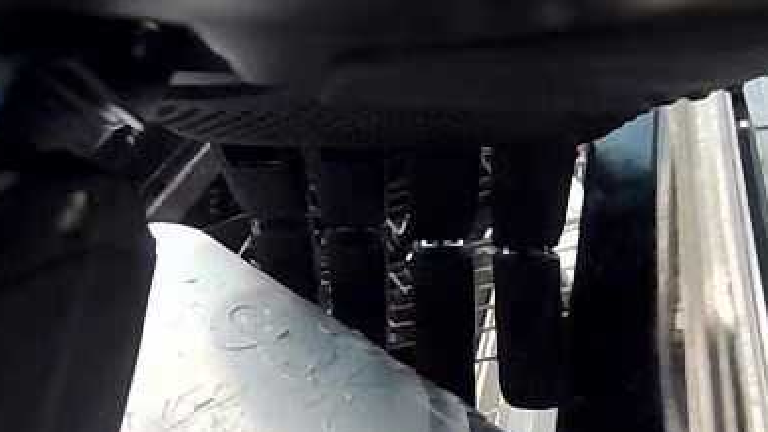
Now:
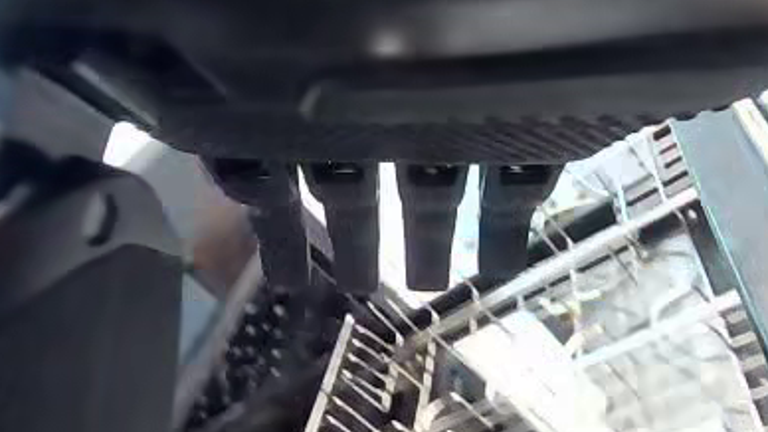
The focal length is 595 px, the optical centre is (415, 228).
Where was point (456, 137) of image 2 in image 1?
on the gripper
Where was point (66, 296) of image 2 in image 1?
on the gripper
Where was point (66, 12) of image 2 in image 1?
on the gripper
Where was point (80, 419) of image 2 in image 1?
on the gripper
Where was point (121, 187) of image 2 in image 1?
on the gripper
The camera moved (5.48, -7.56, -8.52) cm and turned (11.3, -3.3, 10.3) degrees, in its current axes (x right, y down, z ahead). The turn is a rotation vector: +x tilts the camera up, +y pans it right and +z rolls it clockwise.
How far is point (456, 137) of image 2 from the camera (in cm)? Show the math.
In image 1: it moves with the camera, so can't triangulate
Depth by eye ≈ 7.8 cm
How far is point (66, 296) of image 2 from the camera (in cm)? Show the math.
In image 1: it moves with the camera, so can't triangulate
Depth by eye ≈ 6.5 cm
